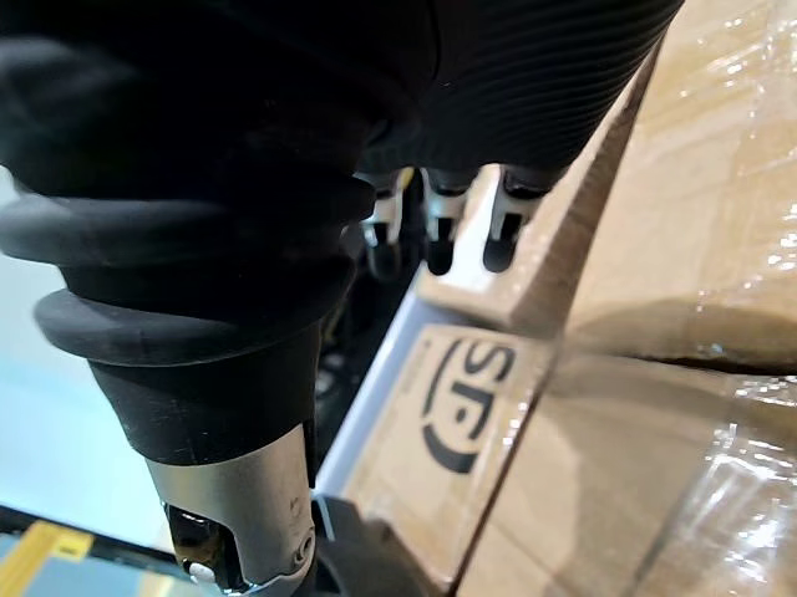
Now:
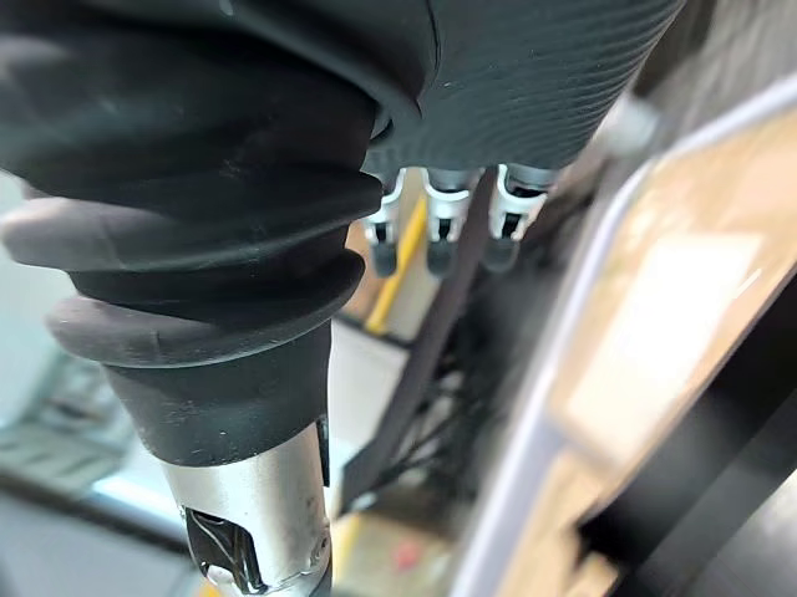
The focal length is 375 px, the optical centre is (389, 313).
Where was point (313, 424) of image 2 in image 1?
on the gripper
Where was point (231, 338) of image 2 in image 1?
on the gripper
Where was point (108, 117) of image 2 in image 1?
on the gripper
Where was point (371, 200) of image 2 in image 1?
on the gripper
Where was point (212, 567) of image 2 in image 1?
on the gripper
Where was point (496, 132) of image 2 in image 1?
on the gripper
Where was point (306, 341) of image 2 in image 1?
on the gripper
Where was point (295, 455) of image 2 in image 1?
on the gripper
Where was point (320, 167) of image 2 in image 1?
on the gripper
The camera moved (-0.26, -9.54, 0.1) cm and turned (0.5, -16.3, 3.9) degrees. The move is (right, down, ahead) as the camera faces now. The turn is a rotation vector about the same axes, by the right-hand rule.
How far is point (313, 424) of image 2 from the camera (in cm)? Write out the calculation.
Same point in image 1: it moves with the camera, so can't triangulate
Depth ≈ 8.0 cm
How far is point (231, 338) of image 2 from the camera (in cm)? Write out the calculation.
Same point in image 1: it moves with the camera, so can't triangulate
Depth ≈ 5.7 cm
